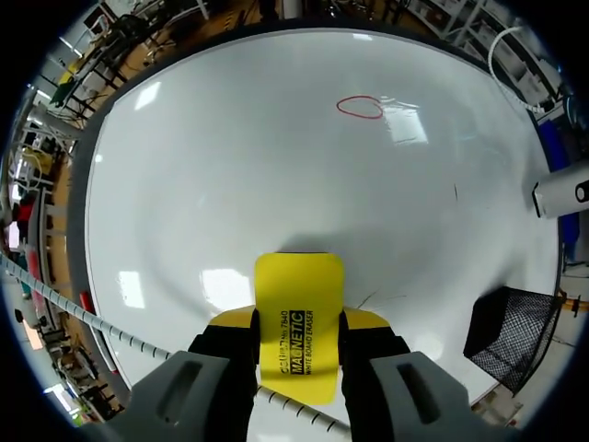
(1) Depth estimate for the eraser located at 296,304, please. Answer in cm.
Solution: 9.4
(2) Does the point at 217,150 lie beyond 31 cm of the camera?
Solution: no
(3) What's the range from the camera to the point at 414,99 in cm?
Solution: 13.9
